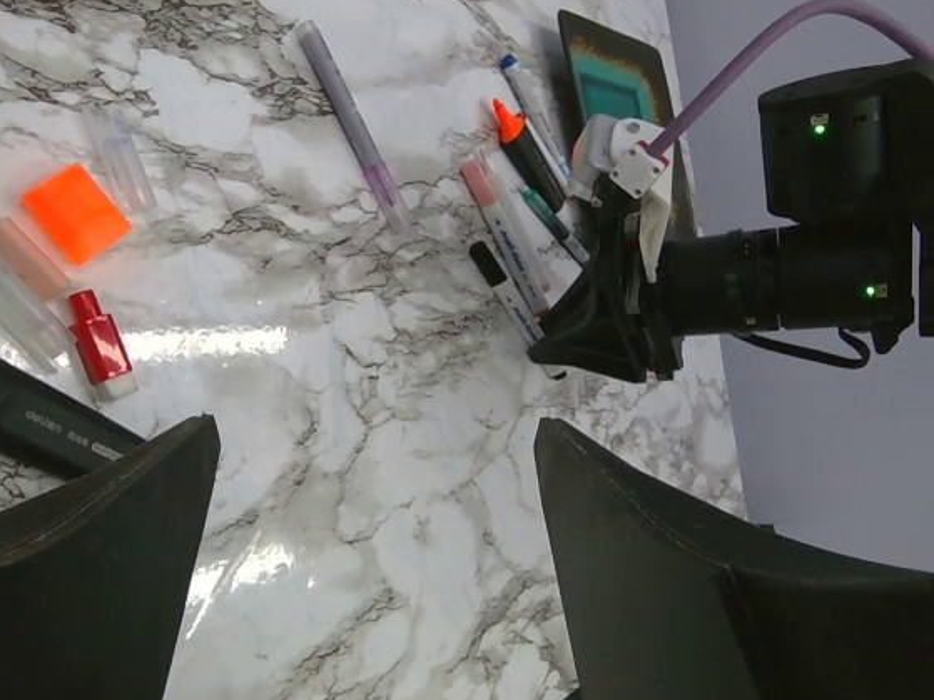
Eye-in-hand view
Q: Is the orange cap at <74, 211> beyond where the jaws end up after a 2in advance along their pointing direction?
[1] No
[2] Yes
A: [2]
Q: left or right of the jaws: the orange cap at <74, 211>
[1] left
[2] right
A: [1]
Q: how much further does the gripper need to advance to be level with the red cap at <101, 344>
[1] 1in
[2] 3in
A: [2]
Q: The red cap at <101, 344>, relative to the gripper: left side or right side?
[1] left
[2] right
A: [1]
